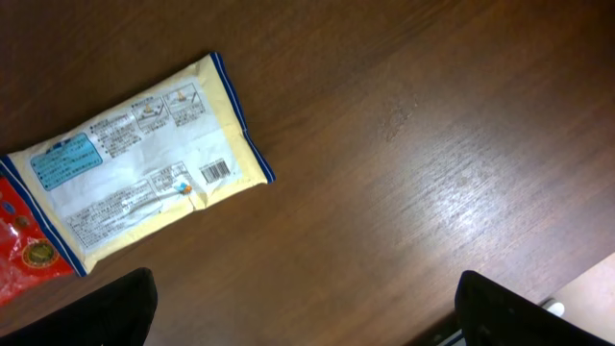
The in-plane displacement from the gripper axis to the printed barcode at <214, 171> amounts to 0.089 m left and 0.055 m down.
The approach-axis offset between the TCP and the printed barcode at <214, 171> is 0.205 m.
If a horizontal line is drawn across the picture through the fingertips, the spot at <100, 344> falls below it.
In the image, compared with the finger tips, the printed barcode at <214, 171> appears higher.
